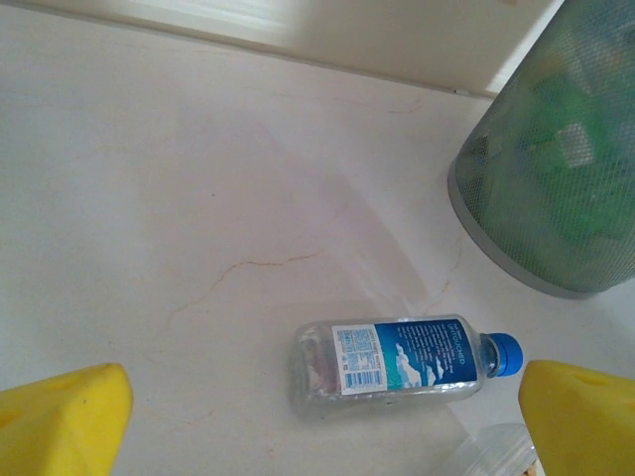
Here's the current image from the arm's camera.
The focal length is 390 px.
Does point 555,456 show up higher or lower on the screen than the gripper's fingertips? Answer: In the photo, point 555,456 appears lower than the gripper's fingertips.
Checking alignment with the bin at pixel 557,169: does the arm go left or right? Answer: That's right.
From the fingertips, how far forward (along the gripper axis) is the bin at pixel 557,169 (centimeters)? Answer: Still 22.7 cm.
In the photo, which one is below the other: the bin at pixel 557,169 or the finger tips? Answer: The finger tips appear below the bin at pixel 557,169 in the photo.
